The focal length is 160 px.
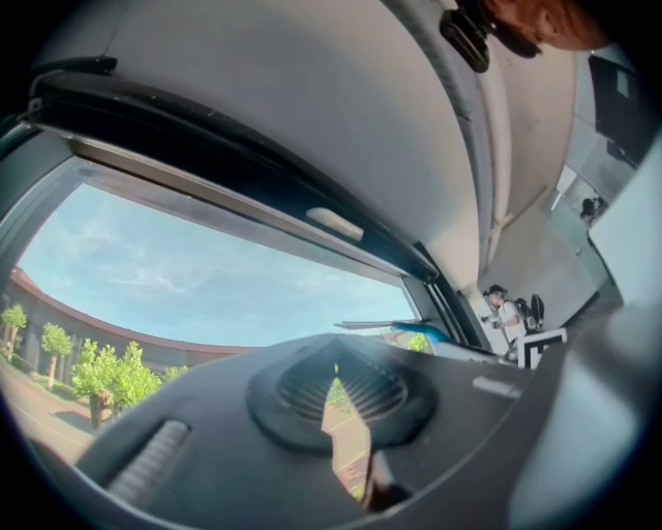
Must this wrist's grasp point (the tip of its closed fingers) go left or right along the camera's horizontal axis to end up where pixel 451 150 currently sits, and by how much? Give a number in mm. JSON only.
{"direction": "right", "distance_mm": 257}

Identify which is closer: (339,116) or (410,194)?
(339,116)

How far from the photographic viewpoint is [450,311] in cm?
37.1

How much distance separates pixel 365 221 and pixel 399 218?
258 millimetres

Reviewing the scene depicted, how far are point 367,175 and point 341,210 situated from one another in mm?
174

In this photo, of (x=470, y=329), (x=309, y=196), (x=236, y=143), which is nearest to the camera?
(x=236, y=143)

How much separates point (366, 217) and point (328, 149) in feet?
0.471

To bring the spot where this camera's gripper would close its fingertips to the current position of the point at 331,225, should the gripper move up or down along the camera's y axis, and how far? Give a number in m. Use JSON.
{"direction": "up", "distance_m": 0.090}

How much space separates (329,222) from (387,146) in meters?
0.212

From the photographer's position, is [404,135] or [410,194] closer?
[404,135]

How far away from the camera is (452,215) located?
1.398 feet

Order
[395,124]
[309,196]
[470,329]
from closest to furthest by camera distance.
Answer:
[309,196]
[395,124]
[470,329]

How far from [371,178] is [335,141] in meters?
0.104

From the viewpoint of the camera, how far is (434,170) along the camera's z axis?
28.7 centimetres

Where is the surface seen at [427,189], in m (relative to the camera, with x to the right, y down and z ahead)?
(0.238, -0.176, 0.329)

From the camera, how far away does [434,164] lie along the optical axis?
0.274 metres

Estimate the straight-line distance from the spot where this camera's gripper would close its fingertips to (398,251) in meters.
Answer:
0.193

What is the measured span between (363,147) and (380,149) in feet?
0.109

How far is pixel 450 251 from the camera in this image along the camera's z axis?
0.618 meters

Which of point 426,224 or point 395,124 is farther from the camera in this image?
point 426,224

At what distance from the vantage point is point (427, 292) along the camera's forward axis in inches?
16.19

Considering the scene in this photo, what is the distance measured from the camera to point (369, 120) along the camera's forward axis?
0.641 ft

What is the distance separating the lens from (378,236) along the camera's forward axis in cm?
20.7

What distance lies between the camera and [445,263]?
0.717m

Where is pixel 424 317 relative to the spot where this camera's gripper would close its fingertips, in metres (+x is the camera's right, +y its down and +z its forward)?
(0.278, 0.118, 0.311)

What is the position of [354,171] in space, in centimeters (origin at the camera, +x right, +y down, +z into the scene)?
(4.3, -16.7, 26.4)

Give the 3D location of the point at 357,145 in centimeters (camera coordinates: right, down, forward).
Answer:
(4.4, -19.6, 22.6)
